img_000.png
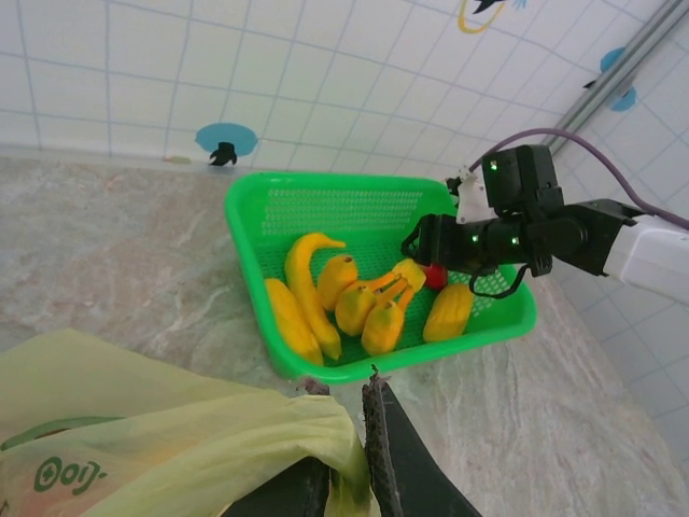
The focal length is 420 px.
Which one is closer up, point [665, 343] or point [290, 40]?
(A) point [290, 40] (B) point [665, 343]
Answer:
A
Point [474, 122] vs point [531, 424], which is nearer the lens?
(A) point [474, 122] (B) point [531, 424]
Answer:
B
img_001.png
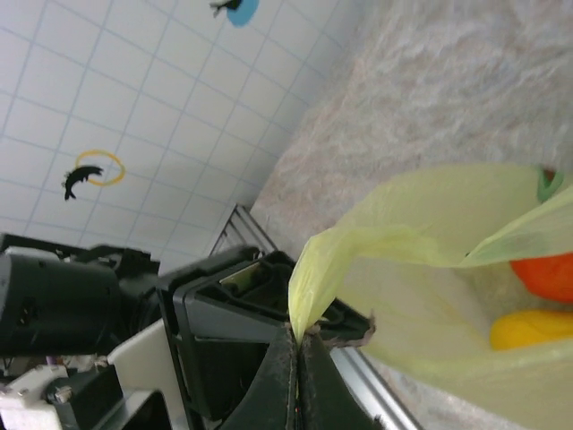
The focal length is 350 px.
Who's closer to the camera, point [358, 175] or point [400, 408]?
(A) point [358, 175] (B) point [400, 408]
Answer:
B
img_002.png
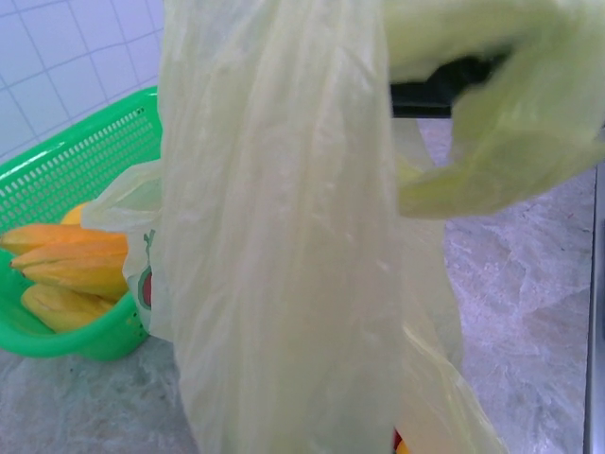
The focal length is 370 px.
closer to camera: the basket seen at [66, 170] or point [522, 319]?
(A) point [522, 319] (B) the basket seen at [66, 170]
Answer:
A
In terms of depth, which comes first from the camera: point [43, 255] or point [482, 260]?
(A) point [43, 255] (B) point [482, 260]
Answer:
A
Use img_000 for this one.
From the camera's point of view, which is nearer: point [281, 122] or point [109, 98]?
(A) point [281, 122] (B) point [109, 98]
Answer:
B
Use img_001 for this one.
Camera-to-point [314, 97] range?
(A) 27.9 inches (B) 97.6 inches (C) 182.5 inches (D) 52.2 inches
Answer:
A
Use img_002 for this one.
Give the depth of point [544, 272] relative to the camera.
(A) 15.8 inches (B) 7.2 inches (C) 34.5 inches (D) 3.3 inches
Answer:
A
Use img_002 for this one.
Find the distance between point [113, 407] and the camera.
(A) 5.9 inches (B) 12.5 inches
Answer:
B
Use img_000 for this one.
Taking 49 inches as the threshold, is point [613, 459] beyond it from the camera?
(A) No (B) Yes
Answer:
A
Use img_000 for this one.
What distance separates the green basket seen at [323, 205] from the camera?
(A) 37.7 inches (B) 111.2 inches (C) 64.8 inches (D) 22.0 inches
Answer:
D
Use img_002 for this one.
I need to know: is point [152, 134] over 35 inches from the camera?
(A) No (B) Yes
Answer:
A
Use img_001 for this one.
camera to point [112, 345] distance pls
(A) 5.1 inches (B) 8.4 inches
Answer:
B
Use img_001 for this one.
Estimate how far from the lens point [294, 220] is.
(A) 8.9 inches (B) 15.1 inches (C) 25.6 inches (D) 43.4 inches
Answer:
C
